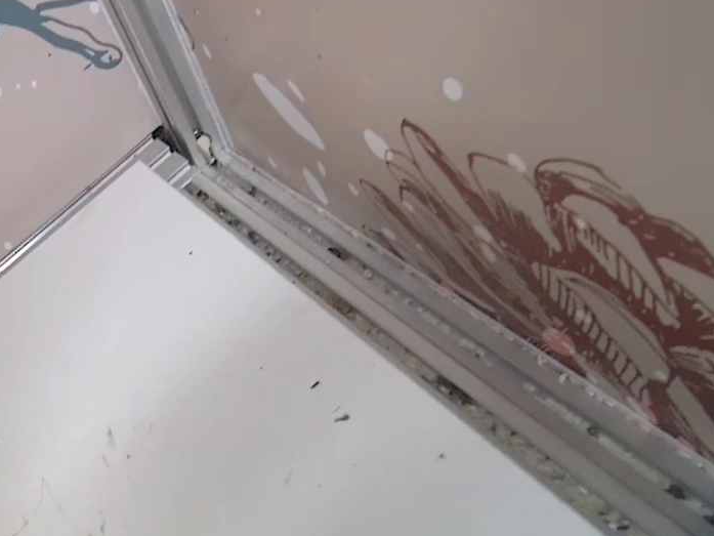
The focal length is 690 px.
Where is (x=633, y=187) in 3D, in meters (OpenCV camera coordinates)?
(0.089, -0.023, 0.271)

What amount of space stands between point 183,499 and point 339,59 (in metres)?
0.219

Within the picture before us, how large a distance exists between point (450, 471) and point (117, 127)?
0.380 m

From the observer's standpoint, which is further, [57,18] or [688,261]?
[57,18]

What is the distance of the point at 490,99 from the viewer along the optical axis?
29.7 cm

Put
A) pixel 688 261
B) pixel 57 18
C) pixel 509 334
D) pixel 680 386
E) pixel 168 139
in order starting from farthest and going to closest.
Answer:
pixel 168 139 → pixel 57 18 → pixel 509 334 → pixel 680 386 → pixel 688 261

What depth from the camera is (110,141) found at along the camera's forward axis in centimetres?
54.9

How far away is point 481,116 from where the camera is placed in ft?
1.007

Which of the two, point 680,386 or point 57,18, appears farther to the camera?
point 57,18

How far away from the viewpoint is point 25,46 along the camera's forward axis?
0.475 metres

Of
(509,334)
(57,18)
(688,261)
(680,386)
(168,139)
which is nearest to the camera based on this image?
(688,261)

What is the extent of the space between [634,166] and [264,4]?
0.669 feet

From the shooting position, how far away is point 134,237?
18.66 inches

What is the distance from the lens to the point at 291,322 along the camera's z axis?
1.293ft

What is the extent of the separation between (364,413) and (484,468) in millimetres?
62

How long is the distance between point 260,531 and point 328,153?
0.220 meters

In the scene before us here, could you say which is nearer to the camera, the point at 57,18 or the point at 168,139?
the point at 57,18

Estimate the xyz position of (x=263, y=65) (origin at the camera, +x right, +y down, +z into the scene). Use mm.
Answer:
(-60, -112, 431)

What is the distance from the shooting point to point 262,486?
334 mm

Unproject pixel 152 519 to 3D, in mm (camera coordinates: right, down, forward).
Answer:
(-106, 121, 333)

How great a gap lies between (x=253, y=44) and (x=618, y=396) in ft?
0.868

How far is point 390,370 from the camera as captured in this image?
36.2cm

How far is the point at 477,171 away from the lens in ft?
1.096
